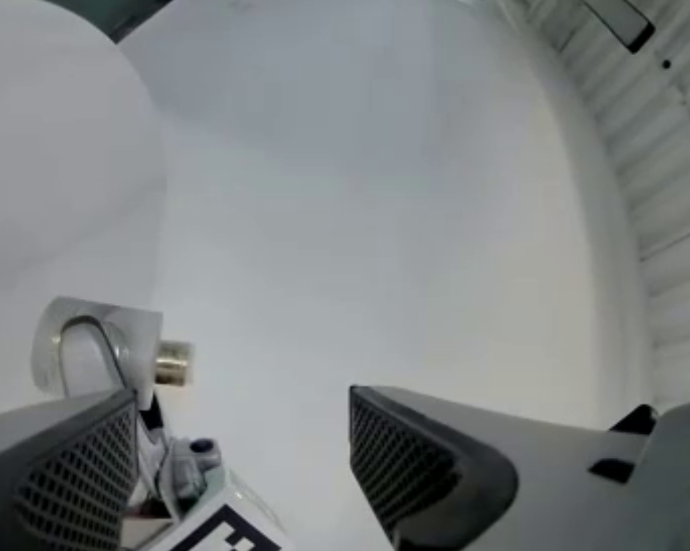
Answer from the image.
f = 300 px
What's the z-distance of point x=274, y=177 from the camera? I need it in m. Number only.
0.730

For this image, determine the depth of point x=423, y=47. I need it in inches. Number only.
48.9

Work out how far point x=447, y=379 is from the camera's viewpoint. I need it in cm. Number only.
71.3

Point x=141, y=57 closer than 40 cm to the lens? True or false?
False

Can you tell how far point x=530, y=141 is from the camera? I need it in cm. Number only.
121.3

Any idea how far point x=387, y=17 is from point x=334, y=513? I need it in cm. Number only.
194.5

